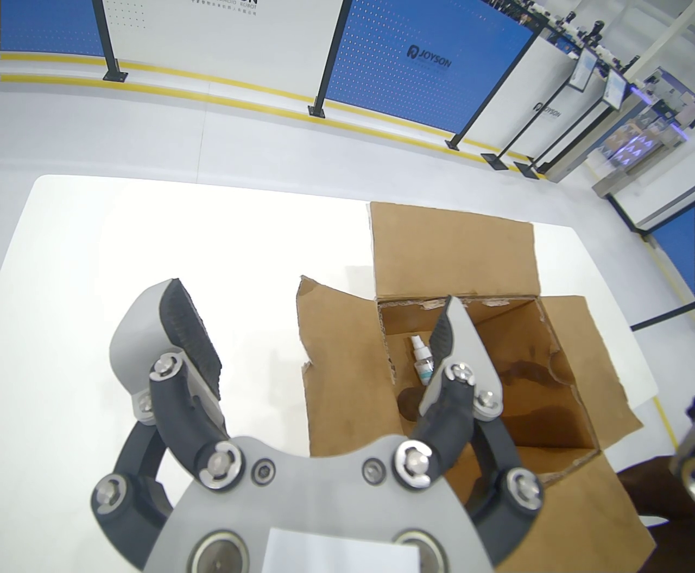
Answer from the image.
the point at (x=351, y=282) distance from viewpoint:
50 cm
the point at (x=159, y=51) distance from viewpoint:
165 cm
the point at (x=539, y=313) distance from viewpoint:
40 cm
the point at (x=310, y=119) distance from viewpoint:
210 cm
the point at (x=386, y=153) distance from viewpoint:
223 cm
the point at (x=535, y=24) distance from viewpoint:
174 cm
